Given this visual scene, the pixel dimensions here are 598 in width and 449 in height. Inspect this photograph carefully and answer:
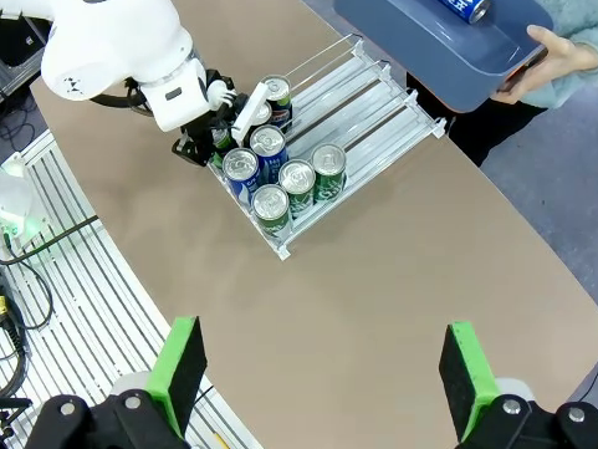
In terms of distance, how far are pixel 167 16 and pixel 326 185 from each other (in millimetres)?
342

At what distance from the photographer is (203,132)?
0.594m

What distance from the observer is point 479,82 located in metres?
0.499

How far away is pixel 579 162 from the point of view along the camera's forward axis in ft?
5.660

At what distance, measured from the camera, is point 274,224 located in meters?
0.644

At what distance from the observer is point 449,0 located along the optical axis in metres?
0.582

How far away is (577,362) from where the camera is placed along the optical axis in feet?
2.180

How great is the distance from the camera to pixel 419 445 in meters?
0.645

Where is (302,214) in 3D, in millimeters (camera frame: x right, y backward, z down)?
(6, -750, -17)

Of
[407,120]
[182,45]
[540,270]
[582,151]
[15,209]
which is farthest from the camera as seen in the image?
[582,151]

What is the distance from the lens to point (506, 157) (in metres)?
1.741

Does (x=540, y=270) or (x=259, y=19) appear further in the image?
(x=259, y=19)

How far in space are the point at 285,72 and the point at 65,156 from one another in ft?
1.547

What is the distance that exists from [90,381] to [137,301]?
0.665ft

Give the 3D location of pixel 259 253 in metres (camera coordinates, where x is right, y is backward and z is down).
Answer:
(-0.066, -0.743, 0.048)

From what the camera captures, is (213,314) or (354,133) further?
(354,133)

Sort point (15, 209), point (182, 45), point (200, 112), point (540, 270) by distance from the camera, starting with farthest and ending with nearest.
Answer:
1. point (15, 209)
2. point (540, 270)
3. point (200, 112)
4. point (182, 45)

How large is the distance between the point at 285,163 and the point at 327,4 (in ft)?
5.343

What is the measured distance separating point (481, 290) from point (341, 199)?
28.7cm

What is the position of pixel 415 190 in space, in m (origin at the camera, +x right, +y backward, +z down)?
(0.203, -0.760, -0.058)

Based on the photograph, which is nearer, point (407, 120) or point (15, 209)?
point (407, 120)

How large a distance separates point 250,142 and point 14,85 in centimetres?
171.8

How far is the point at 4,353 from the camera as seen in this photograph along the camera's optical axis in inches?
32.77
